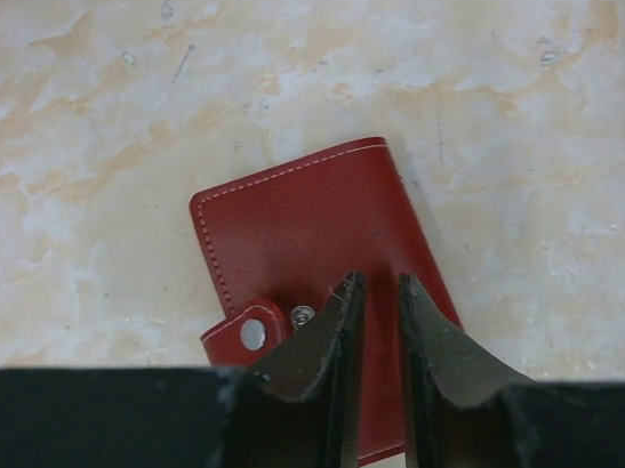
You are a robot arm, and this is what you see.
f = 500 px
**Question:** Which is at a greater distance from the camera, pixel (x=190, y=227) or pixel (x=357, y=171)?
**Answer:** Pixel (x=190, y=227)

**Question:** Which one is less deep in the scene, pixel (x=389, y=73) or pixel (x=63, y=376)?
**Answer:** Pixel (x=63, y=376)

**Question:** From this vantage point, how far off is pixel (x=511, y=201)? A rough figure will do. Spell it out.
**Answer:** Eighteen centimetres

**Question:** Measure how far pixel (x=202, y=137) and pixel (x=357, y=171) are from each other. A rough figure will do. Spell it out.
**Answer:** Seven centimetres

**Question:** Say the depth of pixel (x=97, y=35). A rough figure will do. Spell it out.
**Answer:** Twenty-one centimetres

**Question:** Checking: how far is pixel (x=202, y=137) from my camera right now? A rough figure will do. Spell it out.
**Answer:** Twenty centimetres

